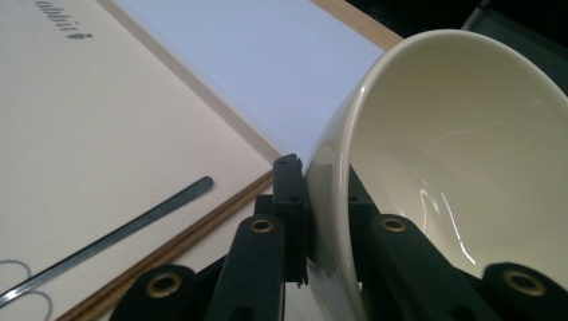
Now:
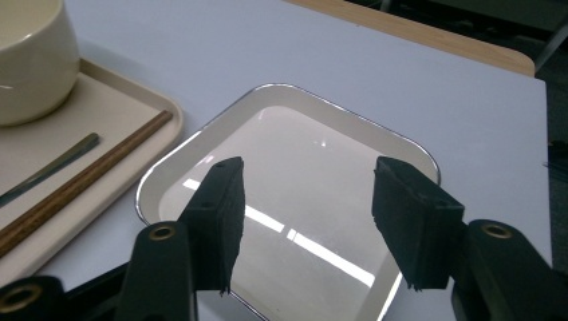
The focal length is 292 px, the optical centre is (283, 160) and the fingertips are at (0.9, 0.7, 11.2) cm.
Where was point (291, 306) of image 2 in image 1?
out of view
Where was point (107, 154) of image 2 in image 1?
[220, 207]
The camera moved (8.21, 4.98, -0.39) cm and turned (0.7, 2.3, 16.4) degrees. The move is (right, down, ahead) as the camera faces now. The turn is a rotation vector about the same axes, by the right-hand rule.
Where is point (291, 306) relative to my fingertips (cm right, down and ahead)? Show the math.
Same point in image 1: out of view, so can't triangulate
Depth ≈ 15.2 cm
Right of the camera = (x - centre x) × depth / focal length = (291 - 283) × 15.2 / 292 = 0.4 cm
Down from the camera = (y - centre y) × depth / focal length = (306 - 160) × 15.2 / 292 = 7.6 cm
Offset = (right, down, depth) - fingertips = (0.4, 7.6, 15.2) - (0.9, 0.7, 11.2) = (-0.5, 6.9, 4.0) cm
Between the fingers? no
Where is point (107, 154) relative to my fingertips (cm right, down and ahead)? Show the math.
Same point in image 1: (220, 207)
Lens distortion: small
Without the rotation = (220, 207) rotated by (-0.7, -2.3, -16.4) degrees = (224, 229)
Shift in x = 224 - 107 = 117 px
Pixels from centre = 224 - 283 = -59 px
Depth = (focal length × move right - pixels from centre × move ahead) / shift = (292 × 8.21 - (-59) × (-0.39)) / 117 = (2397.32 - 23.01) / 117 = 2374.31 / 117 = 20.3 cm
Right of the camera = (x - centre x) × depth / focal length = (107 - 283) × 20.3 / 292 = -12.2 cm
Down from the camera = (y - centre y) × depth / focal length = (154 - 160) × 20.3 / 292 = -0.4 cm
Offset = (right, down, depth) - fingertips = (-12.2, -0.4, 20.3) - (0.9, 0.7, 11.2) = (-13.1, -1.1, 9.1) cm
Between the fingers? no
